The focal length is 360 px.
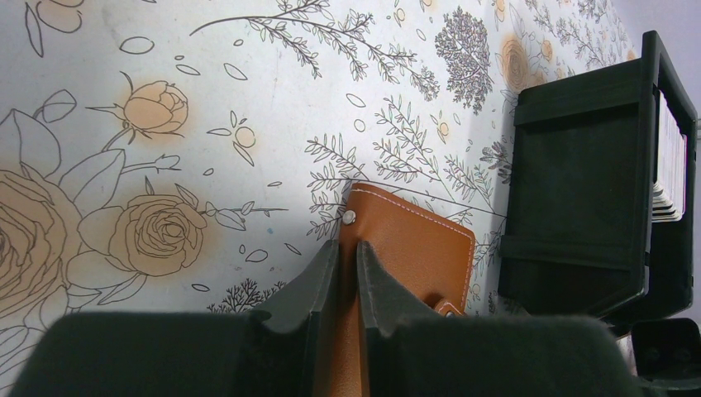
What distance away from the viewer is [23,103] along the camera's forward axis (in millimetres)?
93

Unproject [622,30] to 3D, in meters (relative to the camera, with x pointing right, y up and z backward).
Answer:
(0.307, 0.195, -0.399)

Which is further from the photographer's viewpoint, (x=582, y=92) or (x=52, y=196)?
(x=582, y=92)

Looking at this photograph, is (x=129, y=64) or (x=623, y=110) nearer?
(x=129, y=64)

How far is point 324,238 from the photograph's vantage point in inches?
5.94

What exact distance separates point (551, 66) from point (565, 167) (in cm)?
12.3

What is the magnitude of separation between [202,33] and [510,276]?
21.3 cm

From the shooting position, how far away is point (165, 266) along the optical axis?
0.113 metres

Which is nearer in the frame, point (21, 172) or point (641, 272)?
point (21, 172)

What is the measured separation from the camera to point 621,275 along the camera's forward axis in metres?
0.175

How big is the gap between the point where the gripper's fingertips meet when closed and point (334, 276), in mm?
41

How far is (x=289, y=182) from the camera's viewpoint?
5.53 inches

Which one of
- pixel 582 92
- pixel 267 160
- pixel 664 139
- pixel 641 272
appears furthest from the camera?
pixel 582 92

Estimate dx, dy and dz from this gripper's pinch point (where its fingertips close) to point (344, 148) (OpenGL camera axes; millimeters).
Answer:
(-1, 42, -8)

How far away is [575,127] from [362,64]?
140mm

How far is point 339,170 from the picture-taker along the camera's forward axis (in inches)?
6.11

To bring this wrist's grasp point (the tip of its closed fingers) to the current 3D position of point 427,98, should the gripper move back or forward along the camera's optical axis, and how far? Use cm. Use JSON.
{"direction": "forward", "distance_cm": 4.3}

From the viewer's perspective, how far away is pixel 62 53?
97 millimetres

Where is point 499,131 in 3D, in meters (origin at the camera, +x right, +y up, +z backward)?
(0.098, 0.048, -0.237)

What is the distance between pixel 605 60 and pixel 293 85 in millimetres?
375

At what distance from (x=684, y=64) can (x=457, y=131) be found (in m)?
0.486

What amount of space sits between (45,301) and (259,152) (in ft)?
0.251

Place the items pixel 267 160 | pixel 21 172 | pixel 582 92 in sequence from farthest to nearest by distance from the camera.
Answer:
pixel 582 92
pixel 267 160
pixel 21 172

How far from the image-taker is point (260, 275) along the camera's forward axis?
0.133 m

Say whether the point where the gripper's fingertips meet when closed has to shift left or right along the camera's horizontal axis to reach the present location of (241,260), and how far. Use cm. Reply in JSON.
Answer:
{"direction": "left", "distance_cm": 3.8}

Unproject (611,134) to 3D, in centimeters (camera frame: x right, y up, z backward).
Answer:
(14.3, 3.7, -19.4)

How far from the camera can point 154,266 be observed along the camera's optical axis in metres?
0.111
